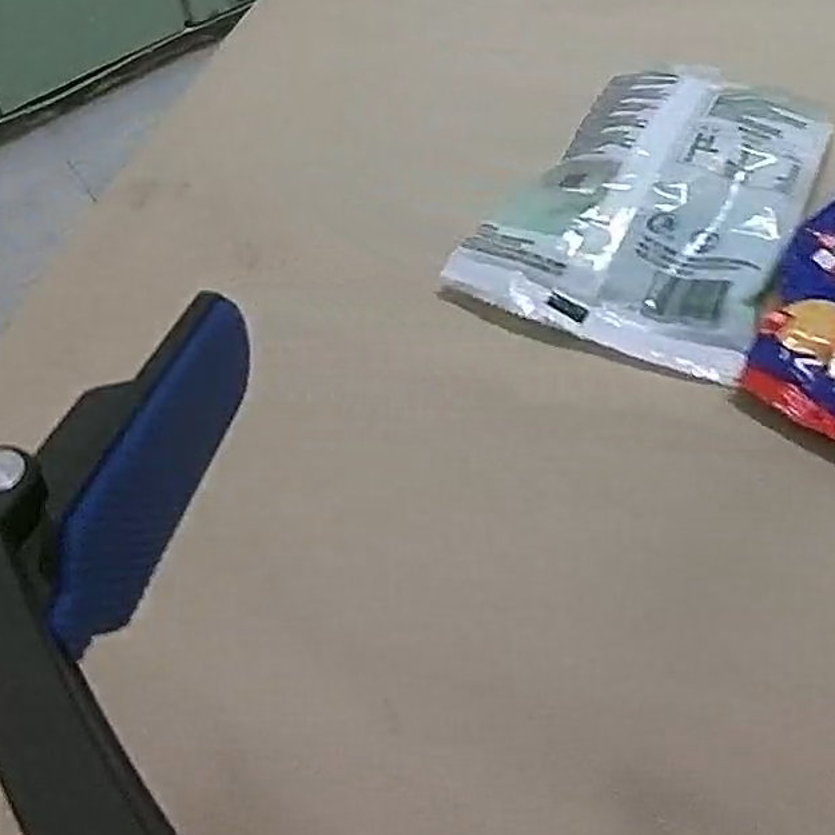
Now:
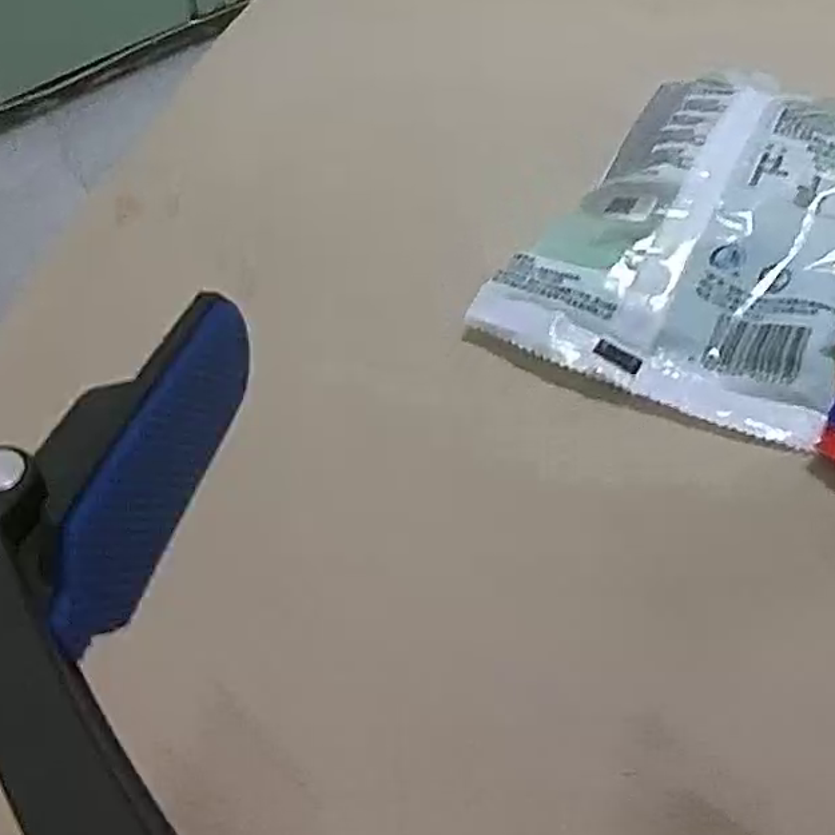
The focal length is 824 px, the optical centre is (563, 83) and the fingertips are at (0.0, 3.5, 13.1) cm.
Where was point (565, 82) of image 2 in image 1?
[529, 76]
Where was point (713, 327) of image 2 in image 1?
[649, 282]
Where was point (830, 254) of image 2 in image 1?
[753, 219]
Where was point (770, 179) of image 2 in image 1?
[702, 156]
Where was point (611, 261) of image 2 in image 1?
[562, 227]
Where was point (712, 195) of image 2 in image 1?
[651, 171]
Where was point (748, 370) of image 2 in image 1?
[679, 318]
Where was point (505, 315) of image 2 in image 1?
[472, 275]
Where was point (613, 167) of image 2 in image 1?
[570, 148]
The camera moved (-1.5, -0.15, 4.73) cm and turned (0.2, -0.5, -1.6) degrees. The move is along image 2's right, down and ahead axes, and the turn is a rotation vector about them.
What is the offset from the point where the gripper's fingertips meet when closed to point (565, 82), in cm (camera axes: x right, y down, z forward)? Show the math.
Same point in image 1: (529, 76)
Lens distortion: small
With the camera's turn undone = (529, 76) rotated by (-0.2, 0.5, 1.6) degrees = (536, 78)
Parallax in x = 536 − 565 = -29 px
Pixels from centre = 536 − 563 = -27 px
Depth = (focal length × move right − pixels from centre × move ahead) ÷ parallax = (824 × (-1.5) − (-27) × 4.73) ÷ (-29) = (-1236 − (-127.71)) ÷ (-29) = -1108.29 ÷ (-29) = 38.2 cm
Right of the camera = (x − centre x) × depth ÷ focal length = (565 − 563) × 38.2 ÷ 824 = 0.1 cm
Down from the camera = (y − centre y) × depth ÷ focal length = (82 − 83) × 38.2 ÷ 824 = 0.0 cm
From the fingertips = (right, down, depth) − fingertips = (0.1, 0.0, 38.2) − (0.0, 3.5, 13.1) = (0.1, -3.5, 25.1) cm
Between the fingers? no
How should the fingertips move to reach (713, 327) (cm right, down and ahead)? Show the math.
Same point in image 1: (649, 282)
Lens distortion: too large to triangulate
Estimated depth ≈ 24.6 cm
Right of the camera ≈ 4.7 cm
Down from the camera ≈ 7.6 cm
From the fingertips = (right, down, depth) − fingertips = (4.7, 7.6, 24.6) − (0.0, 3.5, 13.1) = (4.7, 4.1, 11.5) cm
Between the fingers? no
